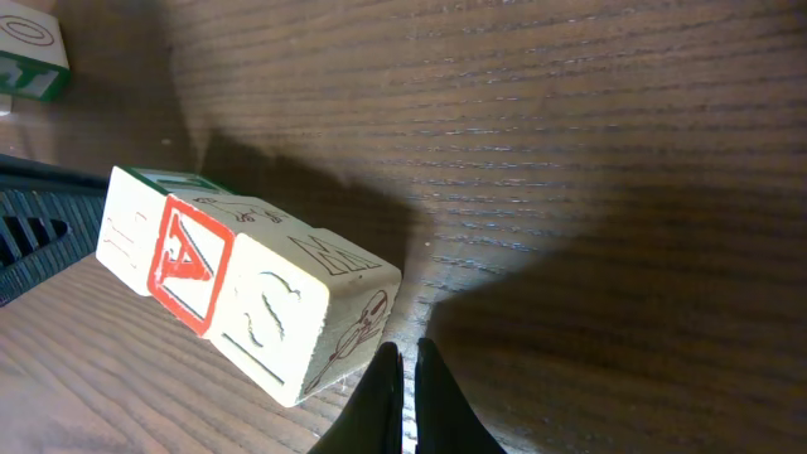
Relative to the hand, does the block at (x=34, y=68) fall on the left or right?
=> left
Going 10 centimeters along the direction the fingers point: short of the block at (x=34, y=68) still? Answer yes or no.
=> Yes.
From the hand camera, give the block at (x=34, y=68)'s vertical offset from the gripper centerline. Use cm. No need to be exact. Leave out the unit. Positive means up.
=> +6
